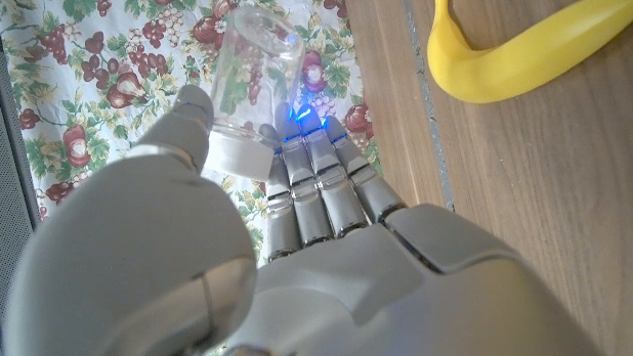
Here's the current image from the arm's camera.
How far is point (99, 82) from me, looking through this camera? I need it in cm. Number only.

54.2

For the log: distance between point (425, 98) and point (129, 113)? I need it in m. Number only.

0.635

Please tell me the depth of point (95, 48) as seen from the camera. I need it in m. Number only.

0.547

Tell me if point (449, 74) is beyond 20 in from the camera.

nope

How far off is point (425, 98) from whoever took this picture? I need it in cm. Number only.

30.7

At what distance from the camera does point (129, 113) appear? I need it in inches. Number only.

21.3

